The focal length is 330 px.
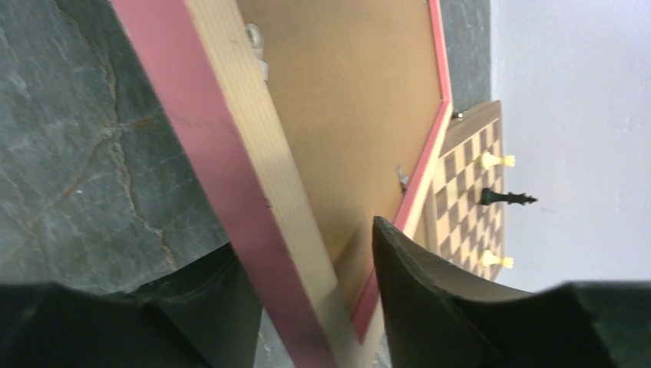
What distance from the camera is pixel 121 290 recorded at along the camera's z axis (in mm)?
145

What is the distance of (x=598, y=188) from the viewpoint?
0.514m

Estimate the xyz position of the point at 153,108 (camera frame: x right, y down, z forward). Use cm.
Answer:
(-7.8, -3.5, 15.0)

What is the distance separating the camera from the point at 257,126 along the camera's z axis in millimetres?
79

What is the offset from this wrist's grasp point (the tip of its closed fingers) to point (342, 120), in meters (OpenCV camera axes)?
(0.009, -0.046, -0.001)

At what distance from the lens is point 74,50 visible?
12.7 centimetres

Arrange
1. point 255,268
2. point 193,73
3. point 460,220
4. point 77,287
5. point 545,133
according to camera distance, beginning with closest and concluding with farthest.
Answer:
point 193,73, point 255,268, point 77,287, point 460,220, point 545,133

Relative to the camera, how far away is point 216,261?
0.301 feet

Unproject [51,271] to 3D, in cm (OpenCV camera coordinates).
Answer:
(-10.4, 3.3, 12.6)

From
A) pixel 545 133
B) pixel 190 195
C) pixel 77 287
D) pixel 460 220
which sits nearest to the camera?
pixel 77 287

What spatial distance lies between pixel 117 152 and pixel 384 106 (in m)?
0.139

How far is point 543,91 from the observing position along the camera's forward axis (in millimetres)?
523

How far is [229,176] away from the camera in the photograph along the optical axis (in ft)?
0.263

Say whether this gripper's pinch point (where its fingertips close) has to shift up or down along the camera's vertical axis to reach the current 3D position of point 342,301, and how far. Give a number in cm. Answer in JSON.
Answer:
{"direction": "down", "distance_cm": 2.2}

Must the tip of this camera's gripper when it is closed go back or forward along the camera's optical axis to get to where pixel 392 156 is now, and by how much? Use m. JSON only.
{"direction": "forward", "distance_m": 0.050}

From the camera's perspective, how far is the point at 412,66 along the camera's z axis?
25.0 cm

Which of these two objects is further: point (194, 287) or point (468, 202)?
point (468, 202)

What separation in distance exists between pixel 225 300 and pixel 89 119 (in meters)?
0.104

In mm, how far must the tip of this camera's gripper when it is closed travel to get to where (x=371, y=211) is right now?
30

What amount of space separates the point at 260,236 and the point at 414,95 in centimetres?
20.2

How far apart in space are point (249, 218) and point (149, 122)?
0.312 feet

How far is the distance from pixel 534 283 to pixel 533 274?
0.018 m

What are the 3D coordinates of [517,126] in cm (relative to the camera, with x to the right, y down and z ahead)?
(32.8, -10.1, 55.9)

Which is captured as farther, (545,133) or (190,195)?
(545,133)

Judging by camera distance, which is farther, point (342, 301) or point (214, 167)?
point (342, 301)

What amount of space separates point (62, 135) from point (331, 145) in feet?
0.341

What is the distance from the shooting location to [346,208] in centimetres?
14.3
